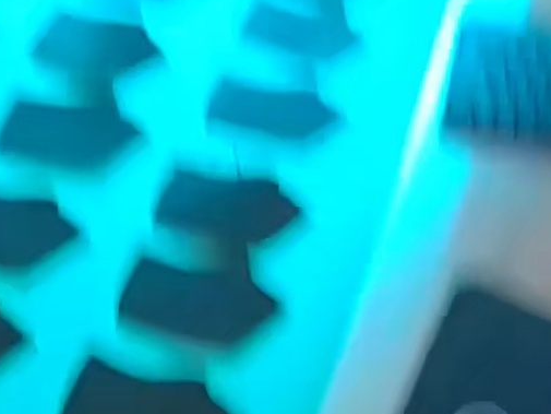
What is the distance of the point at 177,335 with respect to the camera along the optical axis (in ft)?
2.169

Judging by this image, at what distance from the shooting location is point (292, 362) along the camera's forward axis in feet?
2.089

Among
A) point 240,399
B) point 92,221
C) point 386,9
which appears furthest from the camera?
point 386,9

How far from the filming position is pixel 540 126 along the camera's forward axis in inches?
28.63

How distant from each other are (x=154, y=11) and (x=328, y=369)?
40.5 centimetres

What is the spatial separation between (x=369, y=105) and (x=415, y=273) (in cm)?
18.2

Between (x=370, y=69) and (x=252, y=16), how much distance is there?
0.139 meters

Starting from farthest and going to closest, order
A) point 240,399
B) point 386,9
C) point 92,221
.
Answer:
point 386,9 > point 92,221 > point 240,399

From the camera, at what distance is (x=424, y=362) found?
2.004 feet

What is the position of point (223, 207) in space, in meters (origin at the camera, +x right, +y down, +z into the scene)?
(-0.045, 0.000, 0.709)

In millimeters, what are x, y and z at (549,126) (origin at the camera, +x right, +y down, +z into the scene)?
(248, -73, 727)

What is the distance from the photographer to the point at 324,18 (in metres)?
0.819

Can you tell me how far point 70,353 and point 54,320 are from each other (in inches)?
1.22

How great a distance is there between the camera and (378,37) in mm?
794

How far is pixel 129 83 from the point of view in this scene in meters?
0.775

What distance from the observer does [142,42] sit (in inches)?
31.38

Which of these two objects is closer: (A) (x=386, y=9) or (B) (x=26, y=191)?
(B) (x=26, y=191)

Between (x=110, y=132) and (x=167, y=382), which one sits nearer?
(x=167, y=382)

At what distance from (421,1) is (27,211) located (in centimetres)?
42.2

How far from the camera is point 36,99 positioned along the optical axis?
768 millimetres

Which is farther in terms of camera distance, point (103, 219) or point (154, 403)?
point (103, 219)

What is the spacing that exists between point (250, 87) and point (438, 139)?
0.187 meters

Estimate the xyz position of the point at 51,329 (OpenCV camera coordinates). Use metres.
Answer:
(-0.175, 0.095, 0.659)
